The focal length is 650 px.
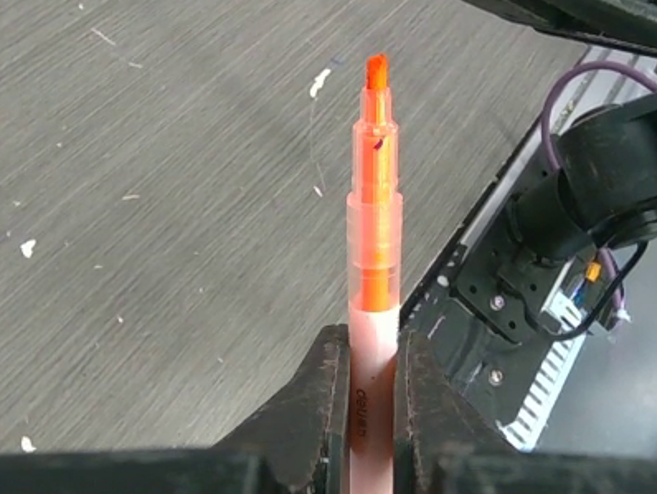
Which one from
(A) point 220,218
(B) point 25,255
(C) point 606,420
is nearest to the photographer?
(B) point 25,255

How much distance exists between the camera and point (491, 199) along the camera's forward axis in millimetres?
513

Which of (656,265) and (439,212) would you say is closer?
(439,212)

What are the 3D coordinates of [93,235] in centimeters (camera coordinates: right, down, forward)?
(-13.6, -0.6, 38.5)

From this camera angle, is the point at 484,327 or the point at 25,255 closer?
the point at 25,255

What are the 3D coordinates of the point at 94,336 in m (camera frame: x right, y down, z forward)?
(-0.129, 0.049, 0.365)

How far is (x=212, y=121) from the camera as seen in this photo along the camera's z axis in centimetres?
44.2

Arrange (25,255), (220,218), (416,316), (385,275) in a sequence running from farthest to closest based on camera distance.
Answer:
(416,316) → (220,218) → (25,255) → (385,275)

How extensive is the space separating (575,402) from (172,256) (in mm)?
310

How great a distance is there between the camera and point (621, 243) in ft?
1.34

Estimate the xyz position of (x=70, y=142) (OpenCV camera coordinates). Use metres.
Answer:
(-0.154, -0.062, 0.400)

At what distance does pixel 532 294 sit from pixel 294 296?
187 millimetres

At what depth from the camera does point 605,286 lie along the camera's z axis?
1.733ft

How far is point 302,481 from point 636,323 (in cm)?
52.9

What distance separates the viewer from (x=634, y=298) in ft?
1.76

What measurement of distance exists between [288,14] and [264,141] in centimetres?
11.7

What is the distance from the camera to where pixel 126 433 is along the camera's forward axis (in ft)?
1.16

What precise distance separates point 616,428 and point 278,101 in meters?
0.35

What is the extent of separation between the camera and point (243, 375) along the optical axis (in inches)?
15.27

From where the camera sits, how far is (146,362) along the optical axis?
14.55 inches

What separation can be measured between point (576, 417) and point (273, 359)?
0.780 ft

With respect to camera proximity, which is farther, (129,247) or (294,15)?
(294,15)

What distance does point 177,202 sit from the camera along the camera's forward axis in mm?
412
